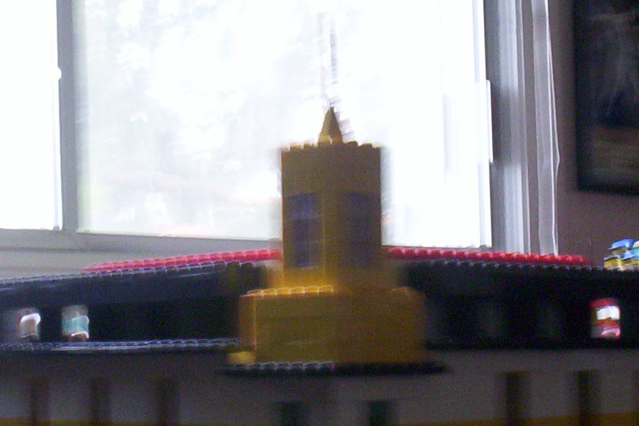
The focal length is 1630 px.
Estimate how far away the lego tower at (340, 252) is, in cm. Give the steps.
Edge pixels: (330, 107), (330, 363)
Real span ≈ 10.3 cm
Span in pixels = 363 - 107 = 256 px
Distance from the camera = focal length × real span / span in pixels = 1630 × 10.3 / 256 = 65.6 cm
